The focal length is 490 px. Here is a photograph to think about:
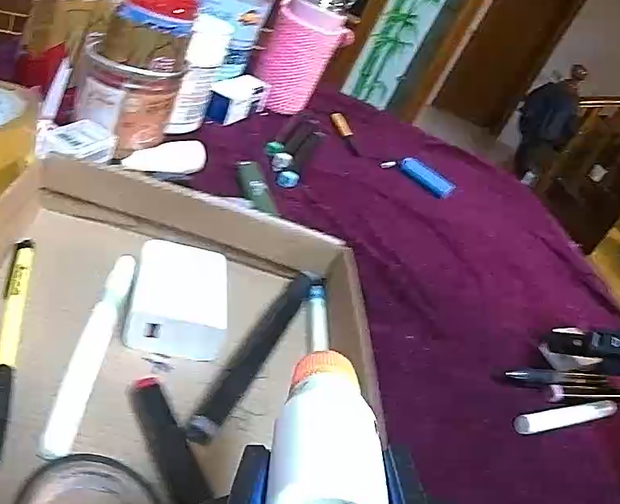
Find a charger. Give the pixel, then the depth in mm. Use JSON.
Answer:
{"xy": [178, 300], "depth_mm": 236}

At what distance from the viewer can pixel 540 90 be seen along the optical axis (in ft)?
10.045

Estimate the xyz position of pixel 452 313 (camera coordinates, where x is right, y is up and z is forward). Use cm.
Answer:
(12.0, -5.0, 40.0)

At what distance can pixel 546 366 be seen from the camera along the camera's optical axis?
401 mm

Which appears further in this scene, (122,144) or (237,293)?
(122,144)

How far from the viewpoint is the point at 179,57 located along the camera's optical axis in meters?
0.343

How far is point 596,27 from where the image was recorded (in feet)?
14.025

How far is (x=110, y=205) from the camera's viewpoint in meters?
0.293

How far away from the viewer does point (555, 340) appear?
39.1 centimetres

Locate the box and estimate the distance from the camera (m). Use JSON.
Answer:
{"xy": [354, 304], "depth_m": 0.276}

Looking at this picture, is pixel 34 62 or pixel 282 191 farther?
pixel 282 191

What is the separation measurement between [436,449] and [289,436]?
19.3 centimetres

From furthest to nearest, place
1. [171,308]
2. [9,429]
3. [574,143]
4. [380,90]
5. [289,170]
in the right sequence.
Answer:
[574,143] > [380,90] > [289,170] > [171,308] > [9,429]

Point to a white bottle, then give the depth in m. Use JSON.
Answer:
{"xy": [326, 464], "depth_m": 0.096}

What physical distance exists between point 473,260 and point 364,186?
0.465ft

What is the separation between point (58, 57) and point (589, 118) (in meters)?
3.581

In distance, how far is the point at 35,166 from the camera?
26.5 cm

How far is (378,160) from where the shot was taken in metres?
0.618

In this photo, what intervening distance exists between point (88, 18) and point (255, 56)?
26.1 centimetres

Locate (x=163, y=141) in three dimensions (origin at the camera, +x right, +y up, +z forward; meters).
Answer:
(-0.132, 0.102, 0.425)
